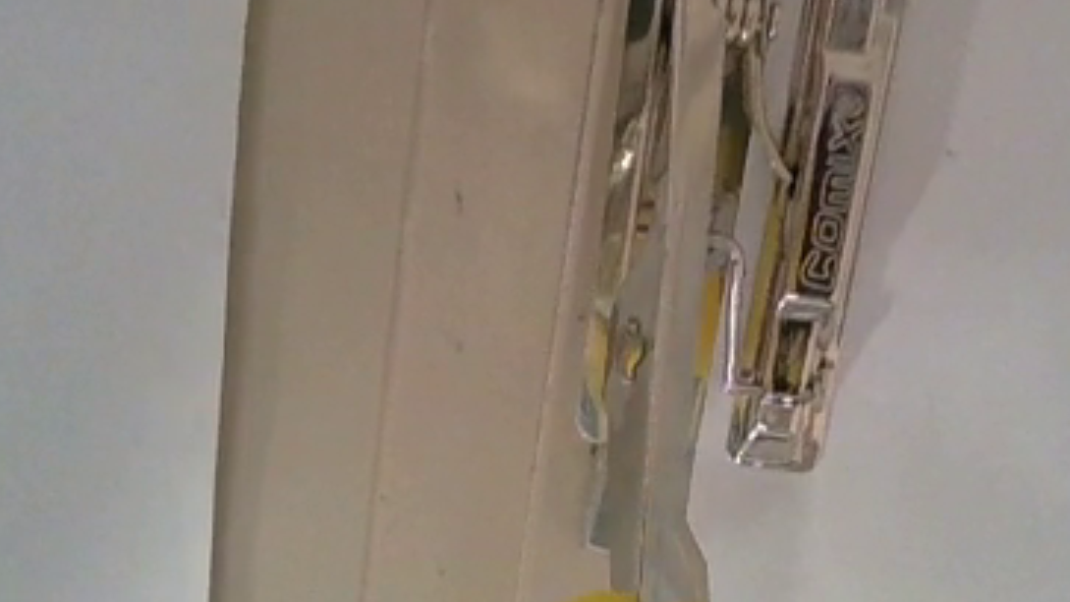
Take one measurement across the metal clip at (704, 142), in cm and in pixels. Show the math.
Physical size ≈ 2.9 cm
Edges: (612, 126), (868, 171)
Size in the image = √((868 − 612)² + (171 − 126)²) = 260 px
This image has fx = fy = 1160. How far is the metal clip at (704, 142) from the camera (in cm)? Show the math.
Distance = focal length × physical size / size in the image = 1160 × 2.9 / 260 = 12.9 cm
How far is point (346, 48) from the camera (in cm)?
13.2
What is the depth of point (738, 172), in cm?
13.0
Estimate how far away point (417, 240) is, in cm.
13.6
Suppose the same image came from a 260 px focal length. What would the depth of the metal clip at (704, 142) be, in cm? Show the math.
Distance = focal length × physical size / size in the image = 260 × 2.9 / 260 = 2.9 cm
